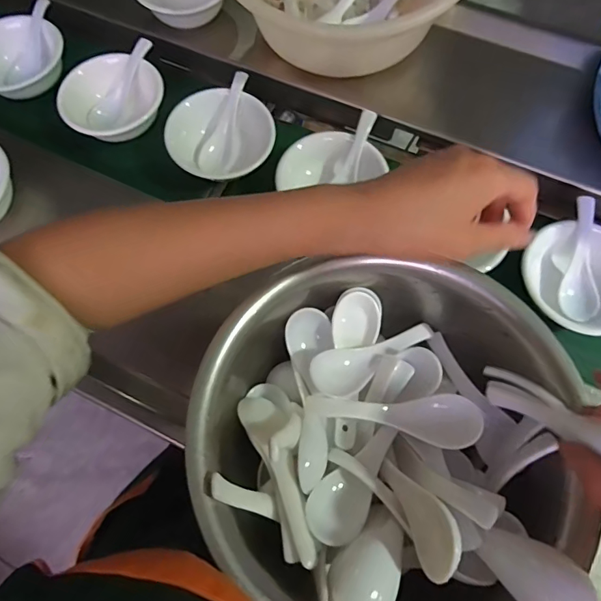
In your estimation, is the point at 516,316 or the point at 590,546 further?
the point at 516,316

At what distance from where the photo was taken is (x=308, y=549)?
10.92 inches

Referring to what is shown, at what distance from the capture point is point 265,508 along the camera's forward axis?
11.51 inches

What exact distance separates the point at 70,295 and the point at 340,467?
0.206 meters

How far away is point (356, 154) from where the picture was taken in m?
0.467

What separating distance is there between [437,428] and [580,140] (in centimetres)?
40.6

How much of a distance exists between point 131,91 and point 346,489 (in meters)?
0.488

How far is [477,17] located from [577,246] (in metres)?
0.369

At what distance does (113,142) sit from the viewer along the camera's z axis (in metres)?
0.506

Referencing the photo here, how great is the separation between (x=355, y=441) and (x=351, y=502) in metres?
0.041

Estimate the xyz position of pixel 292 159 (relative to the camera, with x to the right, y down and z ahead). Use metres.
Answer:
(-0.008, -0.144, 0.454)

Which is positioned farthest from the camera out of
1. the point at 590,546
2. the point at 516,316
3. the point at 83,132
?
the point at 83,132

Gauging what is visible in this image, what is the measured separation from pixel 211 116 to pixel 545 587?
0.500 metres

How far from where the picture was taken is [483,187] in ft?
0.809

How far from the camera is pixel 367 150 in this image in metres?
0.464

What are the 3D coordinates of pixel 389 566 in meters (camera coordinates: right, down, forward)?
(0.052, 0.155, 0.269)

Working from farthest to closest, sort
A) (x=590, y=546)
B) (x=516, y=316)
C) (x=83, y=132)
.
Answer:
(x=83, y=132) > (x=516, y=316) > (x=590, y=546)

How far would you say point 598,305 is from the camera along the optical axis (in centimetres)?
42.9

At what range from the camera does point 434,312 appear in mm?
379

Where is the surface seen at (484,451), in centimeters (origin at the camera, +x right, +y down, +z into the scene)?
(13.6, 11.1, 33.8)

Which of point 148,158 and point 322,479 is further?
point 148,158

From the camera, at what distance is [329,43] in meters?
0.482

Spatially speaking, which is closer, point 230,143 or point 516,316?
point 516,316
